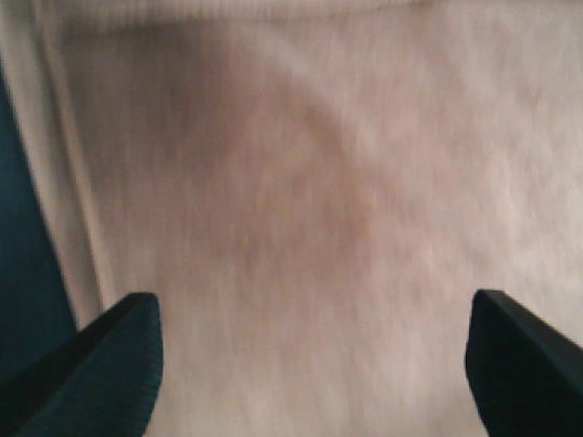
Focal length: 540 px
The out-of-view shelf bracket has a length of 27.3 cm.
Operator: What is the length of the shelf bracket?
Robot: The shelf bracket is 27.3 cm long.
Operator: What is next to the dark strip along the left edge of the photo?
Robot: A pinkish-tan, cloth-like surface is next to the dark strip.
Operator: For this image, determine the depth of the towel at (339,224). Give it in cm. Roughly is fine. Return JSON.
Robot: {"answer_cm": 21}
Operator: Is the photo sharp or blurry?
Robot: Blurry
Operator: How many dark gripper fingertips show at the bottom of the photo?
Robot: Two
